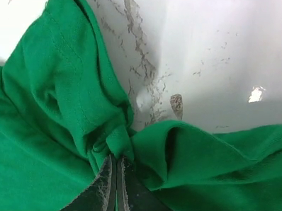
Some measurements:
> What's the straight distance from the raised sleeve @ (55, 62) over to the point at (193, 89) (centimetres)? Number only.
7.8
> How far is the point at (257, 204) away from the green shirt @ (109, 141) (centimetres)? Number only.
8.9
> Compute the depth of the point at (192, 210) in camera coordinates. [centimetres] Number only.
16.1
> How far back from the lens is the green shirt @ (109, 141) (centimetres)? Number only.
15.0
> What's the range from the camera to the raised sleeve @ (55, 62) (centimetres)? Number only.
15.6
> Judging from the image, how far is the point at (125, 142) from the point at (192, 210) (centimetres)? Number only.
5.9
